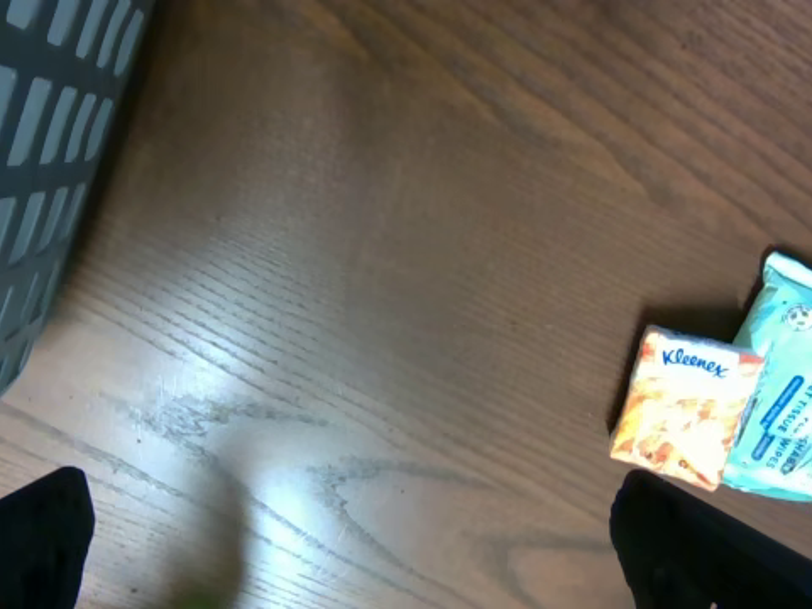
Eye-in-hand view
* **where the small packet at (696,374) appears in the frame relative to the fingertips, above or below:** above
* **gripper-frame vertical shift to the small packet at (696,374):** down 0.083 meters
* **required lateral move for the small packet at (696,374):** right
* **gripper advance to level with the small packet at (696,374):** 0.166 meters
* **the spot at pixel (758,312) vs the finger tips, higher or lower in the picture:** higher
